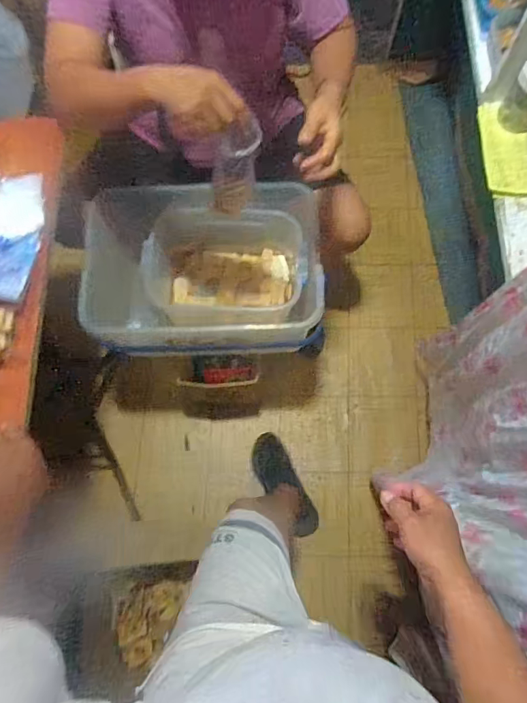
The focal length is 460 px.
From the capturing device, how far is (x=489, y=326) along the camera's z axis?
2.450 ft

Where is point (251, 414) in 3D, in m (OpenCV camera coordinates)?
(-0.035, 0.187, 1.365)

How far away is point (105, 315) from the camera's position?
1051 mm

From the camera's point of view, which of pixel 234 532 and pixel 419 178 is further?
pixel 419 178

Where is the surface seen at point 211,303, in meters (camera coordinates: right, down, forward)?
(-0.124, -0.114, 1.093)

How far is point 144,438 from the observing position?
4.358 ft

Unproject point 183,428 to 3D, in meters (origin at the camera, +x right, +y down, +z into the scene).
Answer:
(-0.235, 0.227, 1.356)

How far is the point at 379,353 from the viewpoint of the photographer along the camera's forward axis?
140.6 centimetres

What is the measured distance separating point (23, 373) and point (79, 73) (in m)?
0.482

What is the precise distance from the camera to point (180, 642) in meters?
0.573

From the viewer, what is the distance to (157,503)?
4.237 feet

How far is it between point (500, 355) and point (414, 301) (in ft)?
2.508

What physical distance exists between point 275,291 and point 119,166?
0.430 metres

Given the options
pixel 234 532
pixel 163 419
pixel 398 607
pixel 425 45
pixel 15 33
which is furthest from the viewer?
pixel 425 45

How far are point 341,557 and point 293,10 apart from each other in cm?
125.6

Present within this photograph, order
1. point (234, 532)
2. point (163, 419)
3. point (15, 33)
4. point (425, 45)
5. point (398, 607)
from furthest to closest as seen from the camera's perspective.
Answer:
1. point (425, 45)
2. point (163, 419)
3. point (398, 607)
4. point (15, 33)
5. point (234, 532)

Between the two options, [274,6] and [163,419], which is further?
[163,419]

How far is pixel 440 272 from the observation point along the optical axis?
154.2cm

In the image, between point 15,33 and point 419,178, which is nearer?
point 15,33

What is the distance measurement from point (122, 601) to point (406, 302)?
1152 millimetres

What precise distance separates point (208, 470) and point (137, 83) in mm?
983

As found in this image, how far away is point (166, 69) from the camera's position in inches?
25.58

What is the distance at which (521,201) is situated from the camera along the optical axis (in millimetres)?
819
